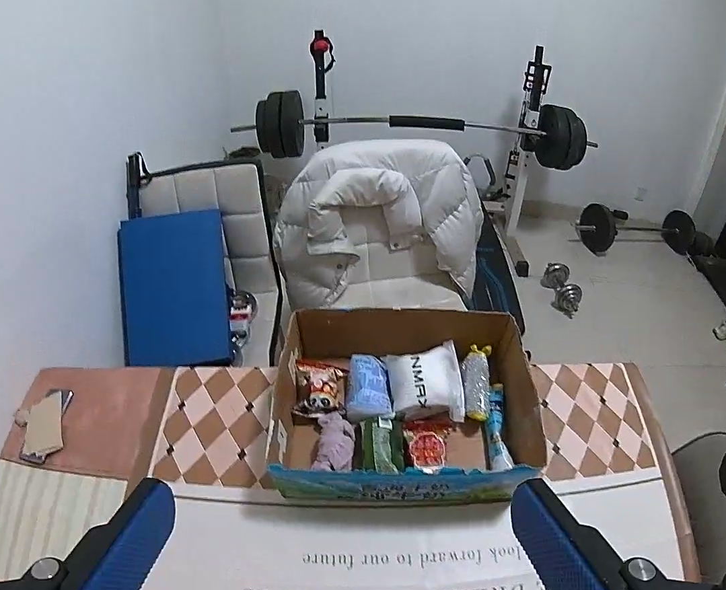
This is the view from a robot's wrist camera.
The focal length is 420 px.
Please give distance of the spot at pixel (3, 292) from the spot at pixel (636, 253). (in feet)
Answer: Around 9.6 feet, point to point.
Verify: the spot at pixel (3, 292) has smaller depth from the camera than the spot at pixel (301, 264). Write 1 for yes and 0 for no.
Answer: 1
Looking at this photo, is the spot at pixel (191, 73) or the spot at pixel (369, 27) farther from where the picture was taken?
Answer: The spot at pixel (369, 27) lies farther out.
